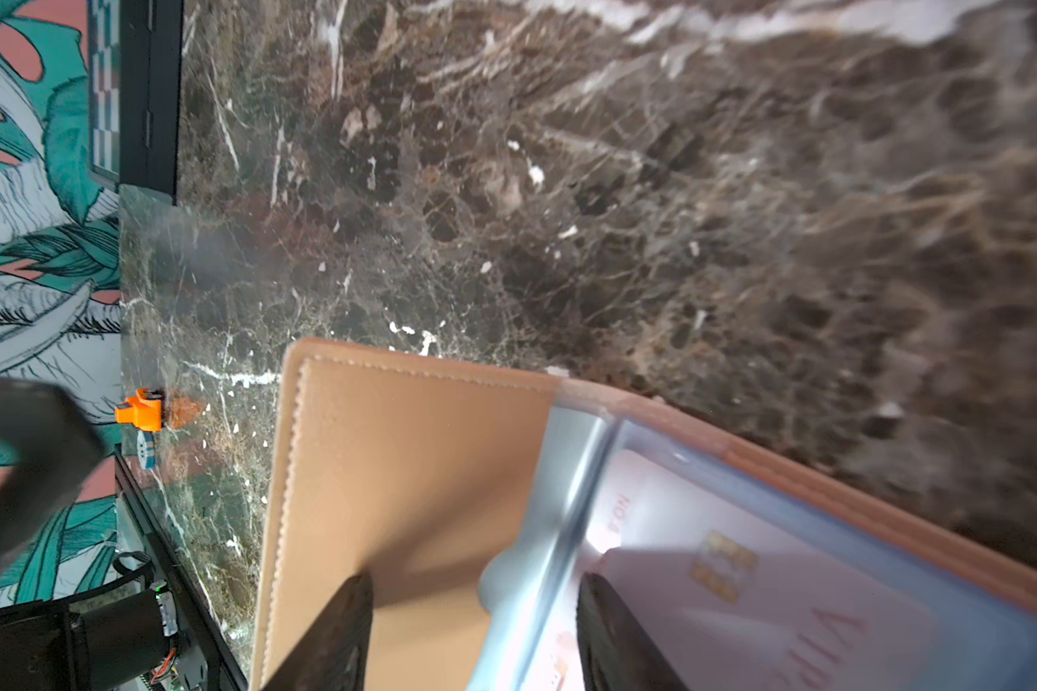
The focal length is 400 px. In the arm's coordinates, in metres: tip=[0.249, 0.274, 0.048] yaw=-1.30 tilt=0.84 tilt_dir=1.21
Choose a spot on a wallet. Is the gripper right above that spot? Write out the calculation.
Wallet: at (476, 482)
Where the gripper would land: (500, 574)
Error right in the image ≈ 0.002 m
Error up in the image ≈ 0.025 m
Image right, in the arm's axes = (cos(yaw), sin(yaw)) = (cos(-1.30), sin(-1.30)) = (0.267, -0.964)
Image up, in the arm's axes = (-sin(yaw), cos(yaw)) = (0.964, 0.267)
Move = error right × image right + error up × image up = 0.002 × (0.267, -0.964) + 0.025 × (0.964, 0.267) = (0.025, 0.005) m
Target = tip + move = (0.249, 0.274) + (0.025, 0.005) = (0.274, 0.279) m
Distance to move = √(0.025² + 0.005²) = 0.025 m
Lined up (within 0.02 m)? 0.025 ≥ 0.02, so no
